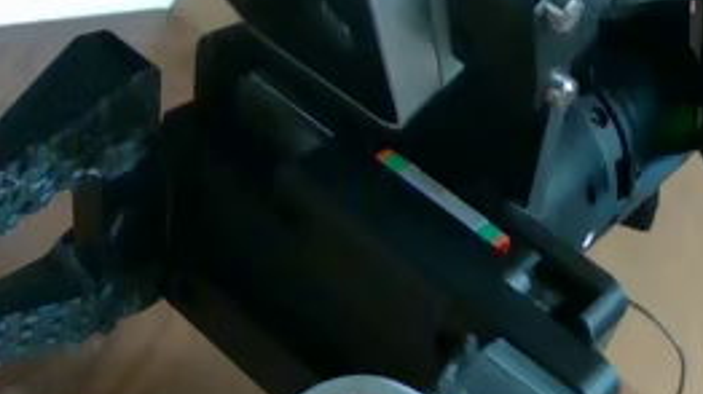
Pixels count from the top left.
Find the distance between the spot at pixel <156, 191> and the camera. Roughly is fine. 193 millimeters.
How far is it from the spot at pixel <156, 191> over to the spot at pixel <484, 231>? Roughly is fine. 72 millimeters.
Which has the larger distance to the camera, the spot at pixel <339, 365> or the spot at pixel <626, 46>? The spot at pixel <626, 46>.
